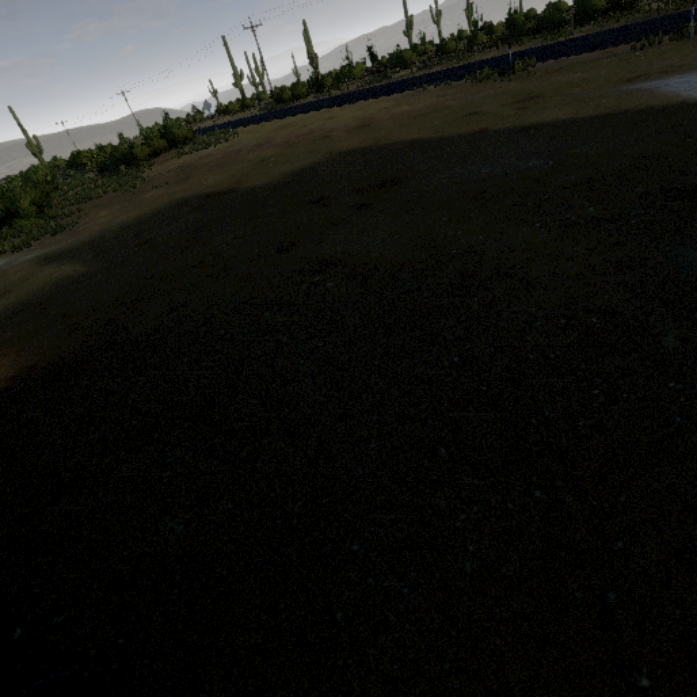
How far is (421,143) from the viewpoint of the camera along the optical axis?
12150mm

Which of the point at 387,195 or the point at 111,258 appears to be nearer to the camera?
the point at 387,195

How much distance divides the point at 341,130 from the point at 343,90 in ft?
86.2

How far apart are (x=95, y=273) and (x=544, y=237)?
31.4ft

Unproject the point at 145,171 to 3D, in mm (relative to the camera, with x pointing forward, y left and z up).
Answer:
(27907, 13114, 11484)

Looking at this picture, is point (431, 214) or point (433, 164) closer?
point (431, 214)

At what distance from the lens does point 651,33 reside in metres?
16.3

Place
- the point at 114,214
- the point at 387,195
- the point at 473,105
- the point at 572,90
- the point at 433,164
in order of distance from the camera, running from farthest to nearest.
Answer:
1. the point at 114,214
2. the point at 473,105
3. the point at 572,90
4. the point at 433,164
5. the point at 387,195

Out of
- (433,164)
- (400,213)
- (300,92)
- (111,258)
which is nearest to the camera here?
(400,213)

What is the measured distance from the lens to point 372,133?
1577 centimetres

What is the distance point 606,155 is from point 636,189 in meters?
1.73

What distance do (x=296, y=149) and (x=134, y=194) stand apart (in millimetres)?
8592

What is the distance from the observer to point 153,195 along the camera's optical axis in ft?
60.4

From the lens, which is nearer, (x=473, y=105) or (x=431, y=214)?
(x=431, y=214)

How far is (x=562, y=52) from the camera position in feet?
61.9

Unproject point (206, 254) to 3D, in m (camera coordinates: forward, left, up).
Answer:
(8.90, 2.91, 1.95)

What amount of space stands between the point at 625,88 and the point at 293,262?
10.2 meters

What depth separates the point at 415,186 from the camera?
347 inches

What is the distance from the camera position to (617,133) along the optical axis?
793cm

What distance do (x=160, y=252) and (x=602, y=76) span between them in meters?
13.6

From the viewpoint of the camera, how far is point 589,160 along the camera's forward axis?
280 inches

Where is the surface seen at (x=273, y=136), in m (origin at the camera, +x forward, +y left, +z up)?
(24.14, 4.25, 12.01)

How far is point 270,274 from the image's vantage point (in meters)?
6.94
